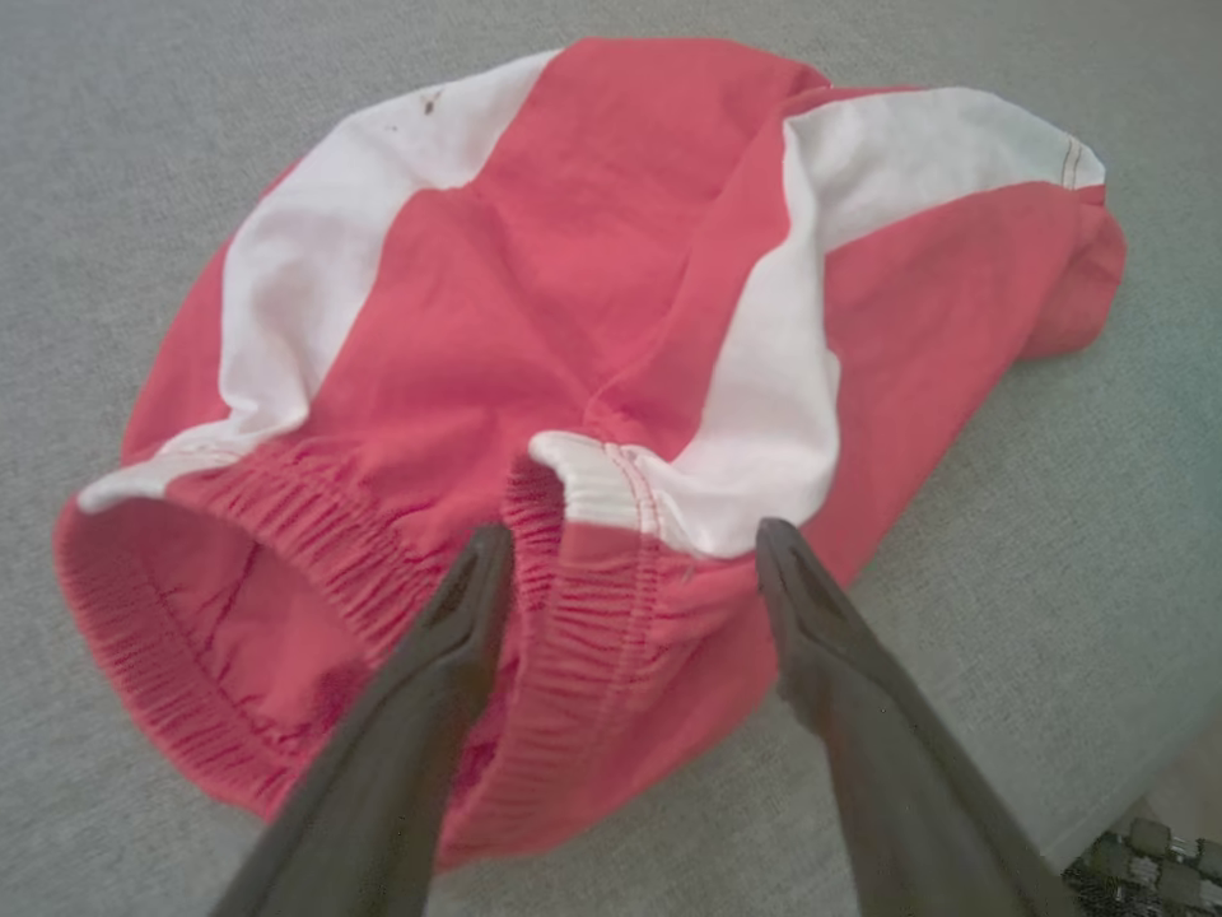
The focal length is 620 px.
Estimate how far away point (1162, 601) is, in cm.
20.5
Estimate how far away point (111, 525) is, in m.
0.12
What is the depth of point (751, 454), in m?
0.12
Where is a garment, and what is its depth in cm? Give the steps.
Pixel: (624, 307)
Edges: (200, 785), (841, 89)
Size in pixels = sqrt((841 - 200)^2 + (785 - 89)^2) = 946 px
Actual size ≈ 21.1 cm
Depth = focal length * actual size / size in pixels = 620 * 21.1 / 946 = 13.8 cm
